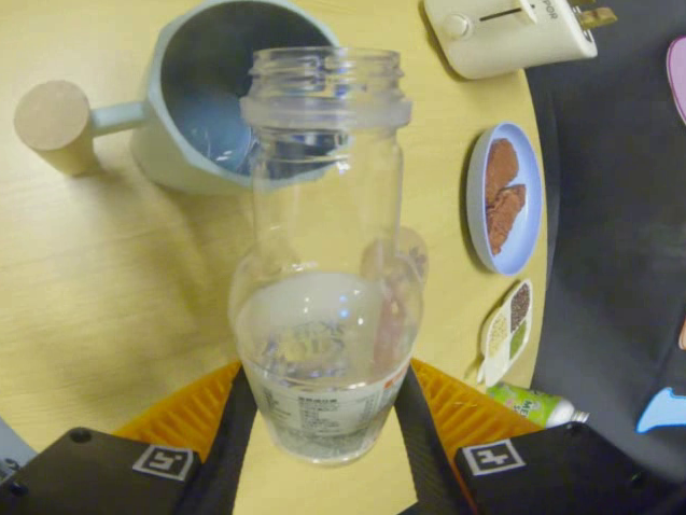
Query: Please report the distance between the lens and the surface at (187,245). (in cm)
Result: 20.6 cm
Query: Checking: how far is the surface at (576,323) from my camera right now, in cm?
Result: 67.9 cm
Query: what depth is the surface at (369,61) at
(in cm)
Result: 6.9 cm
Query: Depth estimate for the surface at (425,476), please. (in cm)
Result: 8.1 cm
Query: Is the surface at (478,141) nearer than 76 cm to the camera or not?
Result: yes
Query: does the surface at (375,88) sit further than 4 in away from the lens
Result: no
